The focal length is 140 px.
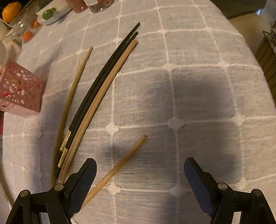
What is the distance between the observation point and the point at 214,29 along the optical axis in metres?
0.153

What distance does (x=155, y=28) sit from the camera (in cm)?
17.9

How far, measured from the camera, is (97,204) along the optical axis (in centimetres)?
13.1

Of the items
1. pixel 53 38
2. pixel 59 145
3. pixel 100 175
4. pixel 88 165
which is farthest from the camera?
pixel 53 38

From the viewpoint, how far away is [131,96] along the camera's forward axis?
157 millimetres

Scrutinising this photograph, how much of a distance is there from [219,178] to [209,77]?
11.2 centimetres

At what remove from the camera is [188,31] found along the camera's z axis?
163 mm

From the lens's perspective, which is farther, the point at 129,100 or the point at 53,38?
the point at 53,38

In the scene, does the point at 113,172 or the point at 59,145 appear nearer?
the point at 113,172

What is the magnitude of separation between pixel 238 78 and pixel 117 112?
0.154m

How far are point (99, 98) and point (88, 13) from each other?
0.814 ft

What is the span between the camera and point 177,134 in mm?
132

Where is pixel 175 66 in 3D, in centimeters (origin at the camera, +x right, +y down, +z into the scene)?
(4.5, -5.6, 15.4)

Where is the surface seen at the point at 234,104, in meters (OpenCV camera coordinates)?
(0.107, -0.011, 0.122)

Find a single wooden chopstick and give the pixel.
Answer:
(116, 169)

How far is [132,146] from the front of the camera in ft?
0.461

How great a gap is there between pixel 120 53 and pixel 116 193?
7.07 inches

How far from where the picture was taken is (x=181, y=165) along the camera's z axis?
0.122 metres
